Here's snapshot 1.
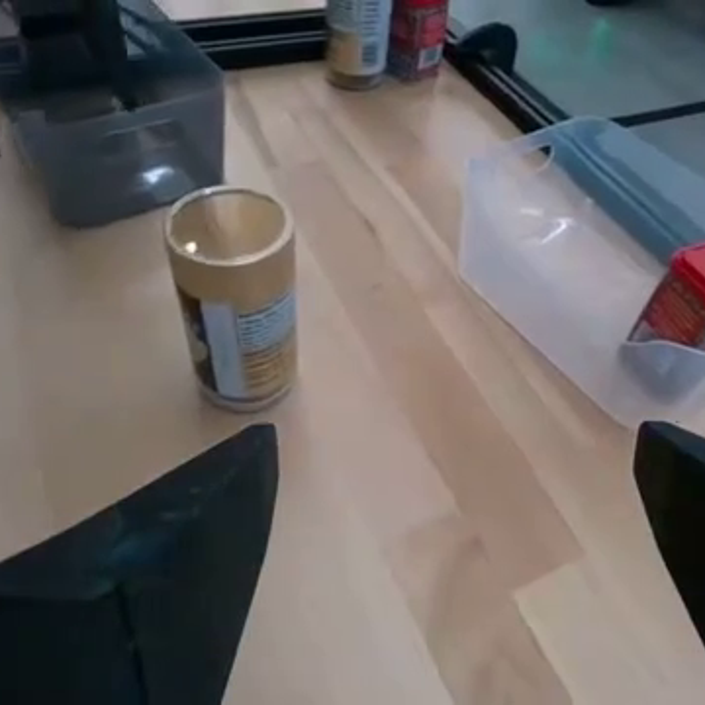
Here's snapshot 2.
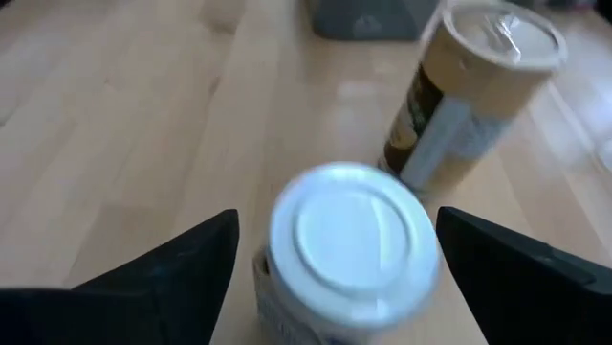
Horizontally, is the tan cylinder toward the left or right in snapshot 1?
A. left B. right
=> A. left
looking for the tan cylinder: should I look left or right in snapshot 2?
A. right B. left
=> A. right
